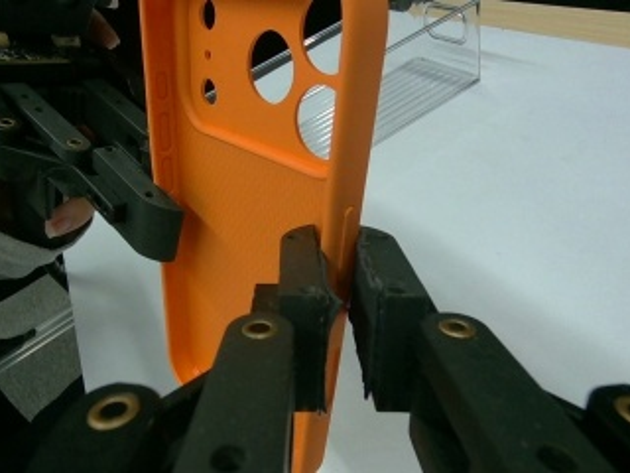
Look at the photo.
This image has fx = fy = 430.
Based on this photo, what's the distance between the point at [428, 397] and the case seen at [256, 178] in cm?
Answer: Around 6.6 cm.
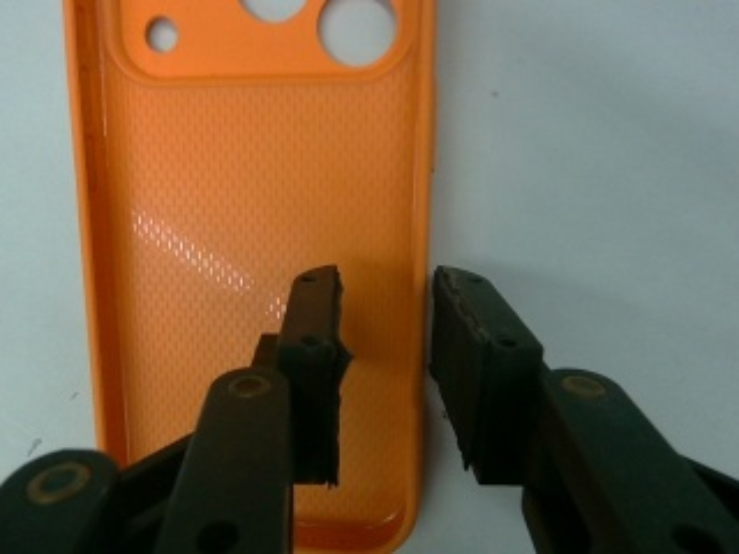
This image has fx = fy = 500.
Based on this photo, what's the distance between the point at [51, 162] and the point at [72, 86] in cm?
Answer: Around 1.9 cm.
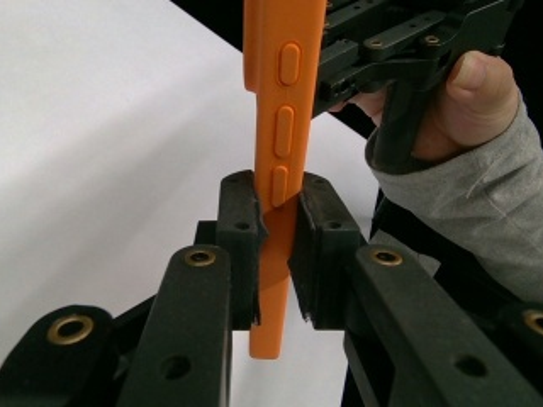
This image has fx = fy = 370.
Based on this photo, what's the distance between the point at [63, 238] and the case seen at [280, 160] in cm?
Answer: Around 16.9 cm.
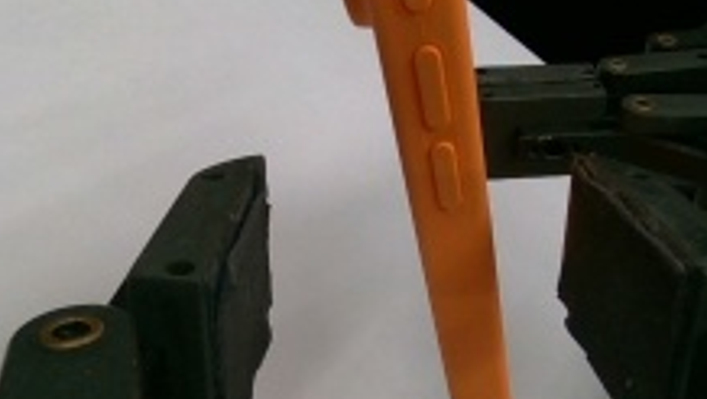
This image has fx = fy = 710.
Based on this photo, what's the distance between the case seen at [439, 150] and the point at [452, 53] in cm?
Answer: Around 1.5 cm.
